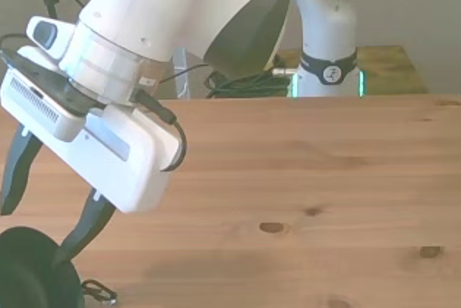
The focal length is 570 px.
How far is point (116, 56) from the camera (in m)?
0.473
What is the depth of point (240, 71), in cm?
57.2
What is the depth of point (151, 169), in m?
0.481
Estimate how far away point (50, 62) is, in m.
0.516
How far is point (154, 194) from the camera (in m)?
0.502
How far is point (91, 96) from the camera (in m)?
0.497
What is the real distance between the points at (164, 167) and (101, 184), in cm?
5.8
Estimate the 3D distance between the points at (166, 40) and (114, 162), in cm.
11.4
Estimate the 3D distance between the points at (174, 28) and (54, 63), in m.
0.117
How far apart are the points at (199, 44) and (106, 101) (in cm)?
11.5
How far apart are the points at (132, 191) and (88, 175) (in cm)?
5.2
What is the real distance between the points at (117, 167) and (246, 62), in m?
0.165
